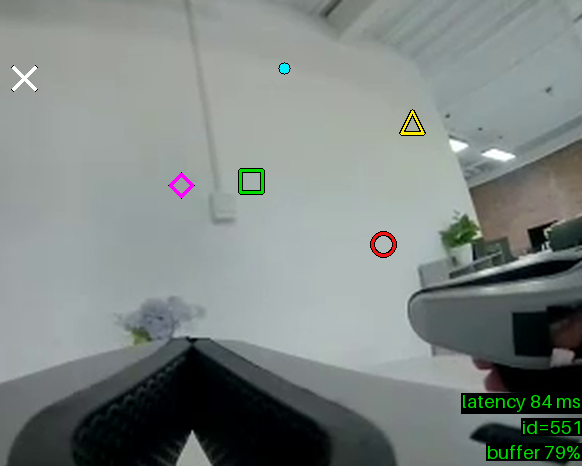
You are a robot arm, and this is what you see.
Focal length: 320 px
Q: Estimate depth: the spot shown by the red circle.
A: ~1509 millimeters
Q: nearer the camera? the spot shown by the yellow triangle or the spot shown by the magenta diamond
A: the spot shown by the magenta diamond
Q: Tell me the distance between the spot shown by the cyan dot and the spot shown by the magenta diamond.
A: ~873 millimeters
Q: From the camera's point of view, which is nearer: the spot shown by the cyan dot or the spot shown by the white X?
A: the spot shown by the white X
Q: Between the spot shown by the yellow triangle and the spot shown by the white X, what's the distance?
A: ~2157 millimeters
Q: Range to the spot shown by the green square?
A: ~1137 millimeters
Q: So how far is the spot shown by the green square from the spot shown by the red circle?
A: ~715 millimeters
